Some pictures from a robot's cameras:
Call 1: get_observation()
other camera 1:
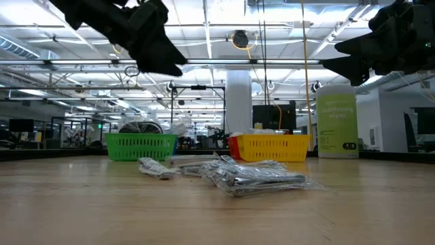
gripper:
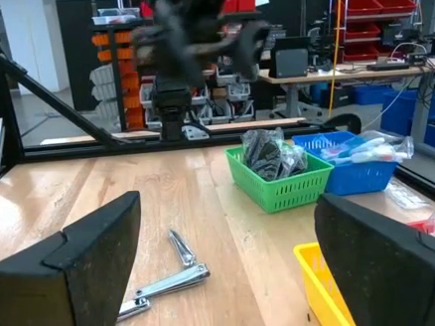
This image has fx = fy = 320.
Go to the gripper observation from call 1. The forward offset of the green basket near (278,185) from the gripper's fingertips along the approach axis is 29 cm.
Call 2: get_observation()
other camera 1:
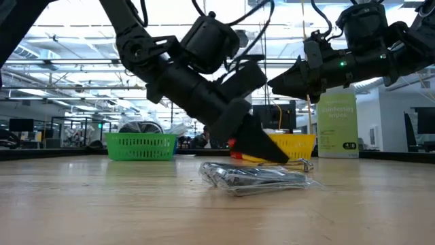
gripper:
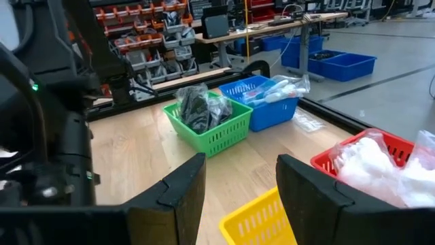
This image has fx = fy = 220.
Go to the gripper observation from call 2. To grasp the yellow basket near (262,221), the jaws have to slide right.
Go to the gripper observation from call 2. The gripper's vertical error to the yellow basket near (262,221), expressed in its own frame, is 11 cm down.
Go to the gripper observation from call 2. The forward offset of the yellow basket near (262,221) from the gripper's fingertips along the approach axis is 7 cm.
